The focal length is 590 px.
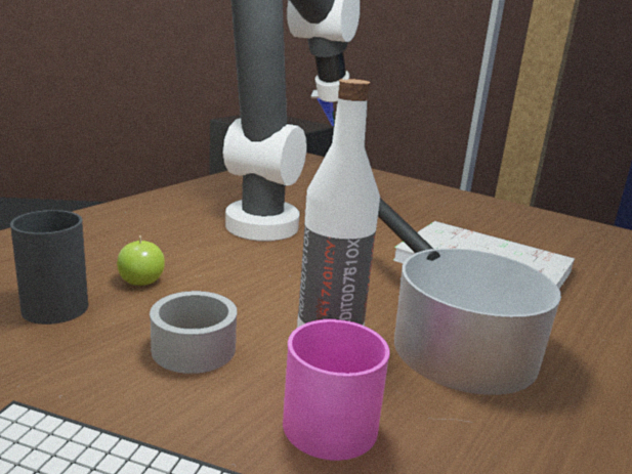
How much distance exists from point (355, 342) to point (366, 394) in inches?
2.94

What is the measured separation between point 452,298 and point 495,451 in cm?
24.9

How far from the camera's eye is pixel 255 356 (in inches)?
25.68

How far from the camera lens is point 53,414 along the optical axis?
51.8 cm

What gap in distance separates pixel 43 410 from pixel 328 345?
0.876 feet

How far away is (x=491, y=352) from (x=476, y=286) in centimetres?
16.2

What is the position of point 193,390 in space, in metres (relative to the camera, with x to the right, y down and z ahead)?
(-0.124, 0.155, 0.588)

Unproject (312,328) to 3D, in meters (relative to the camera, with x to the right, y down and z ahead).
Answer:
(-0.003, 0.086, 0.558)

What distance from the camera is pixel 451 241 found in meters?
0.965

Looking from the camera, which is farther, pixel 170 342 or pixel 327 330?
pixel 170 342

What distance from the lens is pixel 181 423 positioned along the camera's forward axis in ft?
1.778

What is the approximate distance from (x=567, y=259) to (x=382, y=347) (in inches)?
20.44

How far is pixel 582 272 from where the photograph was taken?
94.3 centimetres

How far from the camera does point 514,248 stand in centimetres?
95.7

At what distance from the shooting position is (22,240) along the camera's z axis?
0.639m

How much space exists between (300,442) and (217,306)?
20.8 cm

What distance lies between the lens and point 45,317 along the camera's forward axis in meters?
0.674

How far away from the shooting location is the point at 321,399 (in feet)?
1.623

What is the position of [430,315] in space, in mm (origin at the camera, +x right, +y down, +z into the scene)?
(119, 82, 617)
